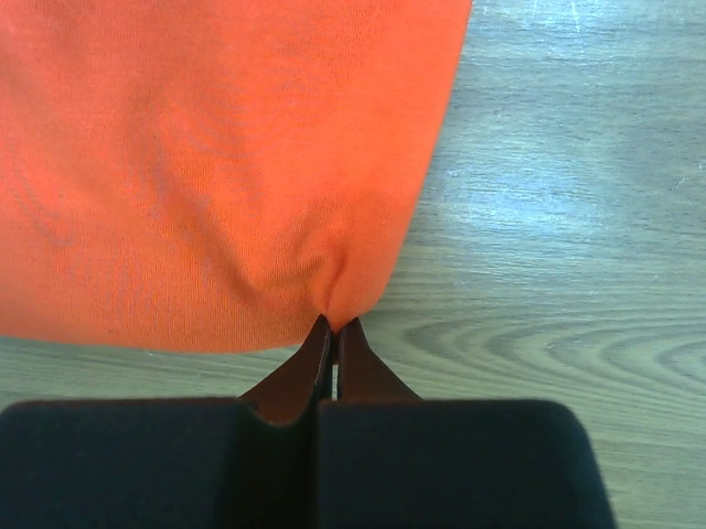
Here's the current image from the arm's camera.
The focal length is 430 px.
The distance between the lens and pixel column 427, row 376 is 16.2 cm.
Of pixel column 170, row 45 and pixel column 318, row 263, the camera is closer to pixel column 170, row 45.
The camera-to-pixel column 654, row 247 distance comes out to 13.3 cm.
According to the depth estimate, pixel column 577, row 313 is 14.5 cm from the camera.
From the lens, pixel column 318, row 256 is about 13.5 cm away.
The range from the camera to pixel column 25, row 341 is 16.5 cm.
